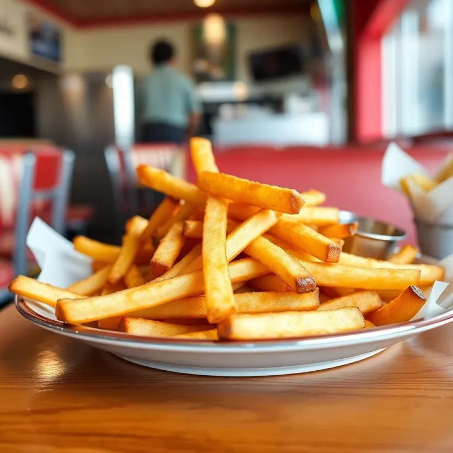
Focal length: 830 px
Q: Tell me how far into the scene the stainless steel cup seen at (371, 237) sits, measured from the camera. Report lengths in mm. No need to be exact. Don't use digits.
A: five hundred seven millimetres
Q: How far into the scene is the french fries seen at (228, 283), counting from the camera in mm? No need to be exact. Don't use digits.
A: four hundred fifty-two millimetres
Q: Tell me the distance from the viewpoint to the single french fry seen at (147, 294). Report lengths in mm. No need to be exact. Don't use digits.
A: four hundred fifty-six millimetres
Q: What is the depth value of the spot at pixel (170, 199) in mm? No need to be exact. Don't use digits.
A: five hundred two millimetres
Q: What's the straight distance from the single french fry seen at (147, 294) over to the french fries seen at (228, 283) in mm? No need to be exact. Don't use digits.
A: forty-five millimetres
